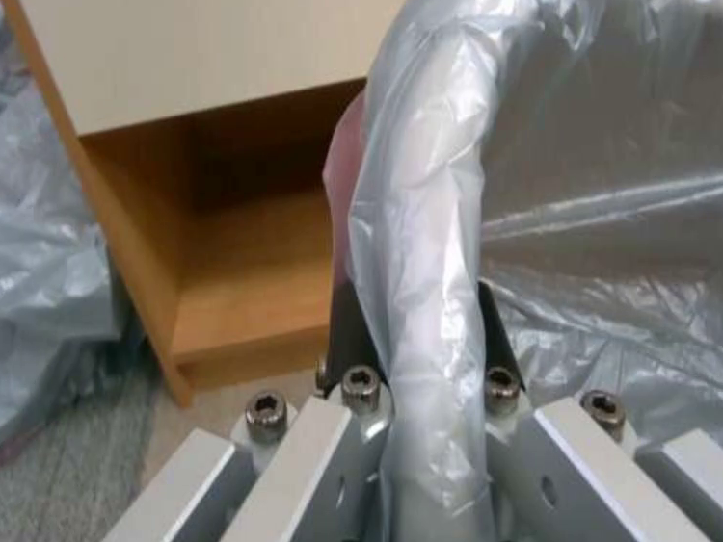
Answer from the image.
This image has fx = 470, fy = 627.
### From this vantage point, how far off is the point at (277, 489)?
0.07 m

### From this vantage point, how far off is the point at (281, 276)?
0.55 m

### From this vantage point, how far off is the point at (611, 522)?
0.07 m

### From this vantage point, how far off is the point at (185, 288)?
0.55 m

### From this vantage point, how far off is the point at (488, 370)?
0.10 m

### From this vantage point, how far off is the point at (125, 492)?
0.49 m

